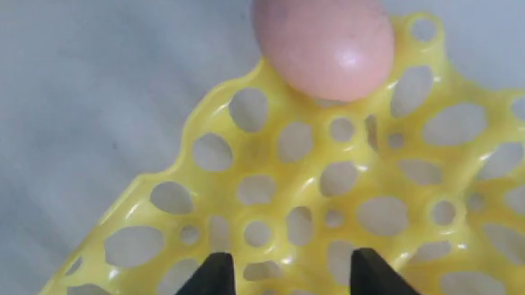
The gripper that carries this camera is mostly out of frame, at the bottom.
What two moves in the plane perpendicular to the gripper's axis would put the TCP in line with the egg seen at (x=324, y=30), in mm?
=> Right: 12 millimeters / up: 62 millimeters.
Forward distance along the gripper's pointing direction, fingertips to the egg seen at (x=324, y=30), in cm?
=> 5.6 centimeters.
